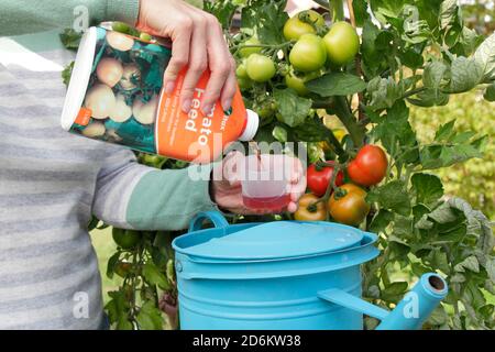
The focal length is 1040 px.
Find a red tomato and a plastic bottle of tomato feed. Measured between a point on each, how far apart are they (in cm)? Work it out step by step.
Red tomato: pixel (369, 166), depth ≈ 118.6 cm
Plastic bottle of tomato feed: pixel (143, 102), depth ≈ 109.9 cm
Gap in the image plane ≈ 25.7 cm
Depth gap = 118.6 - 109.9 = 8.7 cm
Total distance = √(gap in the image plane² + depth gap²) = √(25.7² + 8.7²) = 27.1 cm
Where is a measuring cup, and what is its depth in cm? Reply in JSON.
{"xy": [264, 184], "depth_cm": 123.6}
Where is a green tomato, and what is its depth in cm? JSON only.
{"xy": [341, 43], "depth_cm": 117.0}
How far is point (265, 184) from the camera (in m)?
1.235
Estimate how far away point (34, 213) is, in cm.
123.1
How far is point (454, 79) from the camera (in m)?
1.121
